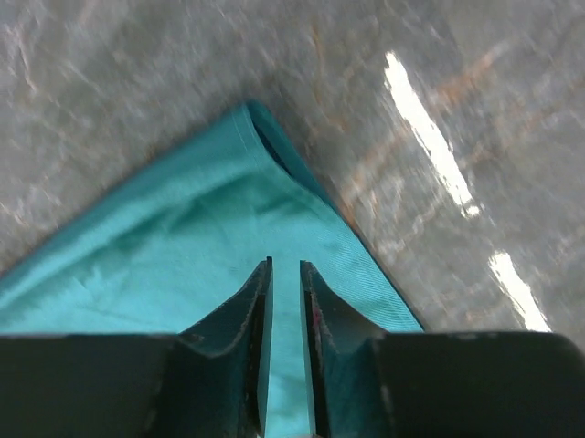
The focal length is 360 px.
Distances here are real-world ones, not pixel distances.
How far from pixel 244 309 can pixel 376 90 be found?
0.108 m

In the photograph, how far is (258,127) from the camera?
0.537 ft

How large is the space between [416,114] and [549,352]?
137mm

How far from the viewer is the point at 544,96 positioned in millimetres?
142

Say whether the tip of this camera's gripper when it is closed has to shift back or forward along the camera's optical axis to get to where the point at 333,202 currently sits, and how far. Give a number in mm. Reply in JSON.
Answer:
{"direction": "forward", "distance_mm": 32}

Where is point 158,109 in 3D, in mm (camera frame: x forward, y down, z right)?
(168, -52, -62)

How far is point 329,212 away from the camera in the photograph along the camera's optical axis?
0.181m

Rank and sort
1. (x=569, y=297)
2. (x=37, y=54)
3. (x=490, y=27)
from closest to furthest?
(x=490, y=27), (x=37, y=54), (x=569, y=297)

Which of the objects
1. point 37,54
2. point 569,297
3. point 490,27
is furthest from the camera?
point 569,297

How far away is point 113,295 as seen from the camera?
24.0 centimetres

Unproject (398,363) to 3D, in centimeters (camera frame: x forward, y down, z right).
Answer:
(3.2, 1.3, 1.0)

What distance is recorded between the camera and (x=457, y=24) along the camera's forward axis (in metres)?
0.134

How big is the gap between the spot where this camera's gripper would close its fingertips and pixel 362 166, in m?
0.061

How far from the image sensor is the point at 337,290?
0.688 feet

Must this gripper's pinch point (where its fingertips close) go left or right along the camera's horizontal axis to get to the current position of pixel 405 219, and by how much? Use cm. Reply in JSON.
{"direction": "right", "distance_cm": 6.0}

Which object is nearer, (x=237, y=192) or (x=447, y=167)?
(x=447, y=167)

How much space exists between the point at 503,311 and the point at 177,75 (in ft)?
0.695

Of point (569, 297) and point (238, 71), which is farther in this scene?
point (569, 297)

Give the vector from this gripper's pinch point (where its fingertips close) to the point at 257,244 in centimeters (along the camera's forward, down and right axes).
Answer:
(5.2, -0.7, -1.7)

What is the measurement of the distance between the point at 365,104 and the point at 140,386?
0.146m

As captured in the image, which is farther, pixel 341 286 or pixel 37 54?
pixel 341 286

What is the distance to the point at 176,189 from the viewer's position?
180mm

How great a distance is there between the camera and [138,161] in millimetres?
184

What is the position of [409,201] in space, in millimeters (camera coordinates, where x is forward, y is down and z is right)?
(175, -9, 58)

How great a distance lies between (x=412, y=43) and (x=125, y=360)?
14.9cm

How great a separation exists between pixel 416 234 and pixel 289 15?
0.118m

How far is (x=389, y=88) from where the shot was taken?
0.489ft
